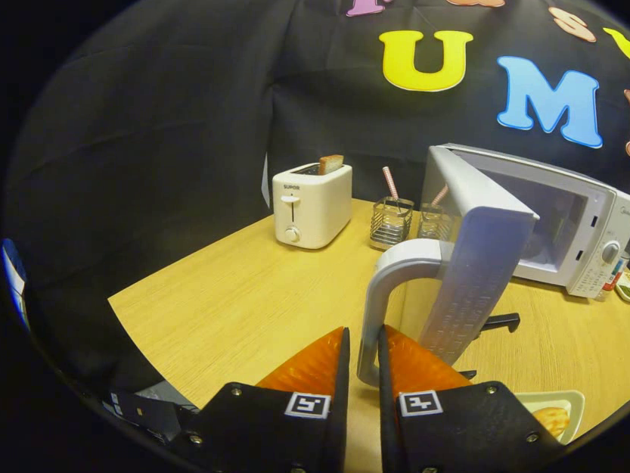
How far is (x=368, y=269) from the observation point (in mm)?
432

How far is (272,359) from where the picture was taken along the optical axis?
266 mm

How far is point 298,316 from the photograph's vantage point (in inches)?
13.20

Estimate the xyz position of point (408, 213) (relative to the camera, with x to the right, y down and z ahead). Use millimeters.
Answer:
(186, -54, 468)

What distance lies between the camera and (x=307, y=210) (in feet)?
1.50

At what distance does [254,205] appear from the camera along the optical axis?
0.98 m

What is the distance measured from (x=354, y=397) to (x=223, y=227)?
0.81 m

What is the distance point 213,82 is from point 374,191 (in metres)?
0.71

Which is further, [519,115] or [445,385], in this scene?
[519,115]

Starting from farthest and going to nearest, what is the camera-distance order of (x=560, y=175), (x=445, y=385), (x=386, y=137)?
1. (x=386, y=137)
2. (x=560, y=175)
3. (x=445, y=385)

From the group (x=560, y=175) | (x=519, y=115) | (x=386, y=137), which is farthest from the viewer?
(x=386, y=137)

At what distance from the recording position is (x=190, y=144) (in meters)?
0.66

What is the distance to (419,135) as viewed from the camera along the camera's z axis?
0.64m

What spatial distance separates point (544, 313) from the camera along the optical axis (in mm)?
248

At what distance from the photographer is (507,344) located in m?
0.22

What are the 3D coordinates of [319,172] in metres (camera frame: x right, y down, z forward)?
(0.006, -0.152, 0.499)

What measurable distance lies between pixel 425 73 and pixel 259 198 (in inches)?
31.72

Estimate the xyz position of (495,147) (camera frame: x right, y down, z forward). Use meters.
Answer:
(0.490, -0.291, 0.516)

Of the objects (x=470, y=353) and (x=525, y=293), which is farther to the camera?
(x=525, y=293)

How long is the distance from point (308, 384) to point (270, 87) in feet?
3.40

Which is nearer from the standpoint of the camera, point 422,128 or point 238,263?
point 238,263

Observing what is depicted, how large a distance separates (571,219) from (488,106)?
1.512ft

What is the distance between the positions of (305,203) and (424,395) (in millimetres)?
412
